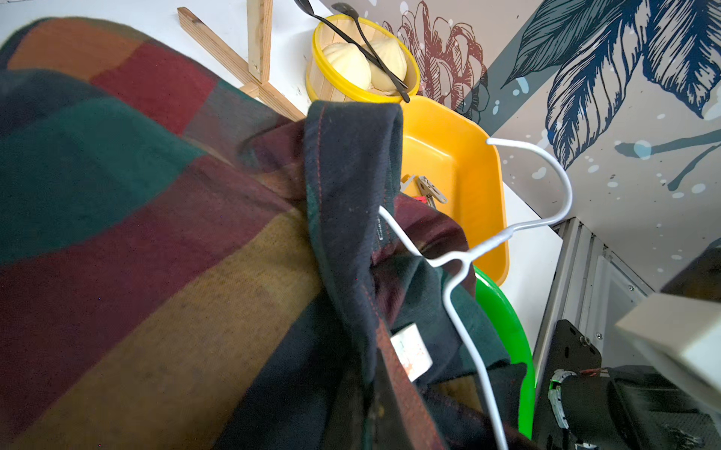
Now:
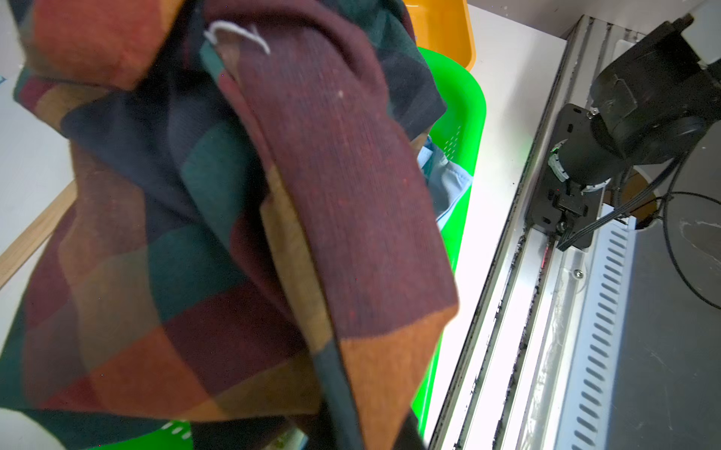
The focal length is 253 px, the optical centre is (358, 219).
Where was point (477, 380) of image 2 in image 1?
out of view
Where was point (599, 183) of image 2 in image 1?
[593, 444]
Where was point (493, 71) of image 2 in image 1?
hidden
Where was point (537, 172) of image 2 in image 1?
[536, 401]
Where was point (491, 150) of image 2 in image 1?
hidden
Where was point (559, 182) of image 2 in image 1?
[558, 428]
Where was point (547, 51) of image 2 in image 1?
[548, 247]
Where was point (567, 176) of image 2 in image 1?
[566, 424]
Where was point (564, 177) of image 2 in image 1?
[563, 424]
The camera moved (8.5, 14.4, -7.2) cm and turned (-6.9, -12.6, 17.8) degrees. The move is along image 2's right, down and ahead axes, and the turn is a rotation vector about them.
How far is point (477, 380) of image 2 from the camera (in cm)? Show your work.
Match in image 1: out of view, so can't triangulate
Estimated depth ≈ 25.2 cm
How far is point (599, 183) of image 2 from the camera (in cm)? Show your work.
Match in image 1: (593, 444)
Lens distortion: small, but non-square pixels can throw off triangulation
Estimated depth ≈ 29.9 cm
